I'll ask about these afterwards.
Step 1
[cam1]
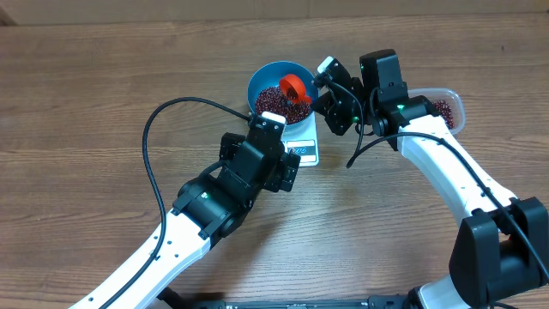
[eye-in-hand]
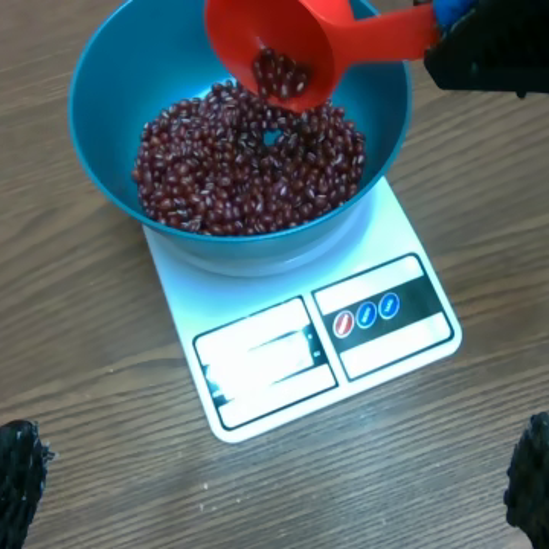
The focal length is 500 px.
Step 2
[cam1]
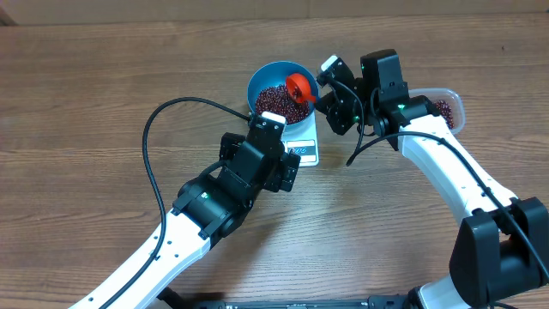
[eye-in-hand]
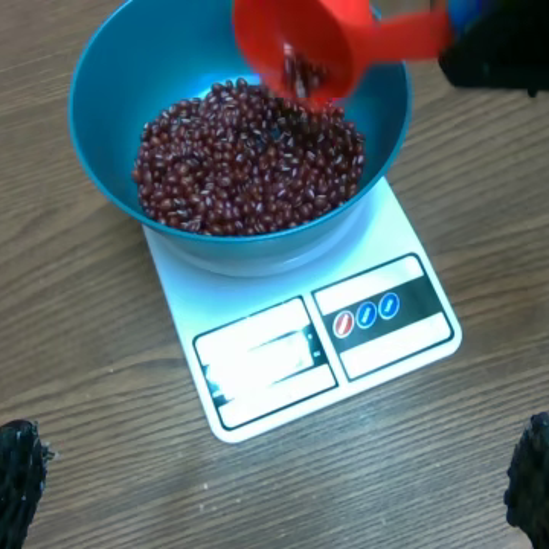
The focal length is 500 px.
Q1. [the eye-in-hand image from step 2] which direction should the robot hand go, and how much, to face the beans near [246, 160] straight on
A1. Left 2.2 cm, up 0.6 cm.

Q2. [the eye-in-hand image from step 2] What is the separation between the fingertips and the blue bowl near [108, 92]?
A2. 23.7 cm.

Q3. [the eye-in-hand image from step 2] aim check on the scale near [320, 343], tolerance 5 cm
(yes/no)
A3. No.

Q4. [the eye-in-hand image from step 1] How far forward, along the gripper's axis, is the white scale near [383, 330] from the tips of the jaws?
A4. 17.2 cm.

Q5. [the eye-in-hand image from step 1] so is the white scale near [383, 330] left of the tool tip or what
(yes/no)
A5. No.

